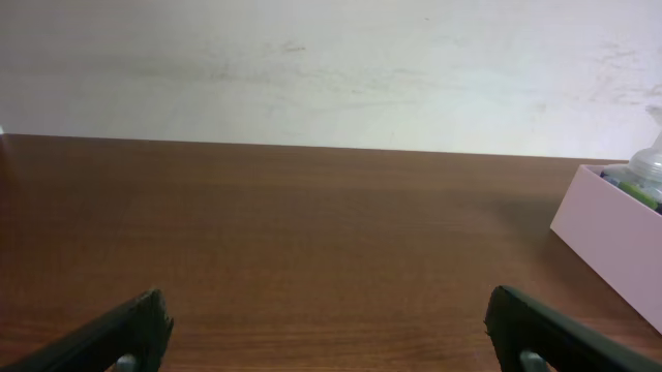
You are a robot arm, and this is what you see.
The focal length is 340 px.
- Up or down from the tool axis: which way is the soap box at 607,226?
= down
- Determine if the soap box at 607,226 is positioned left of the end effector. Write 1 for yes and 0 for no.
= 0
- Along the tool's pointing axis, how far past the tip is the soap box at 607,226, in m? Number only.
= 0.231
